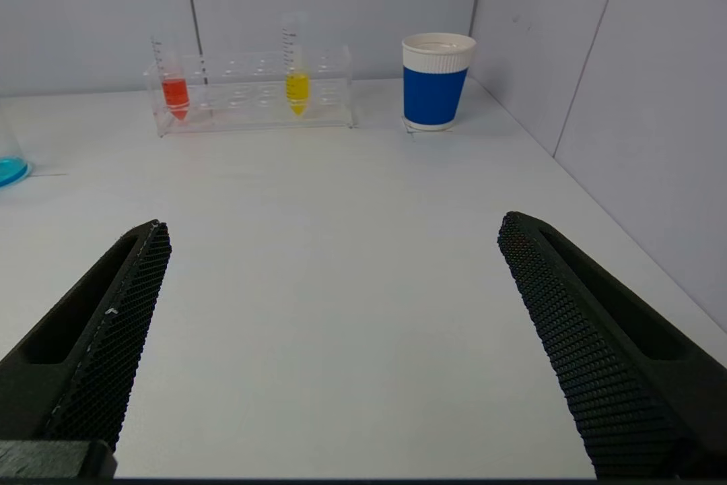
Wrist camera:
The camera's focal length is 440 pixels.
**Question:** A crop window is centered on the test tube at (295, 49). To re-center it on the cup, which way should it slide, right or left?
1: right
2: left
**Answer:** 1

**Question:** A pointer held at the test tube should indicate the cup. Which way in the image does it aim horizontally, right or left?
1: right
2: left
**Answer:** 1

